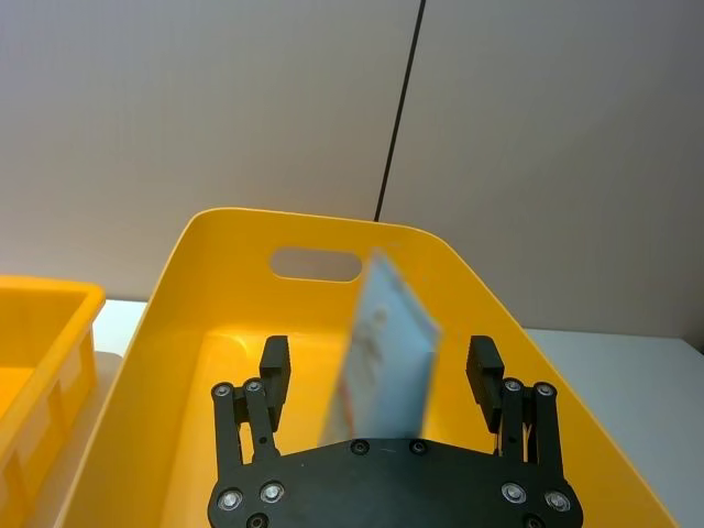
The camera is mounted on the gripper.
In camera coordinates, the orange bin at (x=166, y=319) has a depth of 245 millimeters.
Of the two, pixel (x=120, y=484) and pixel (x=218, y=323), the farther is pixel (x=218, y=323).
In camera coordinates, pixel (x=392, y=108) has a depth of 360 millimeters.
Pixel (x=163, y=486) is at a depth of 242 millimeters.
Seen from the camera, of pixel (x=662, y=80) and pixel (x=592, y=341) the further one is pixel (x=592, y=341).
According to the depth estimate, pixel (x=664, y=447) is 382 millimeters from the camera.
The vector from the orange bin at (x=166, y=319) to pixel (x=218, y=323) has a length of 134 millimeters.
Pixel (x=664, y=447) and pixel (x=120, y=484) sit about 434 millimeters from each other.
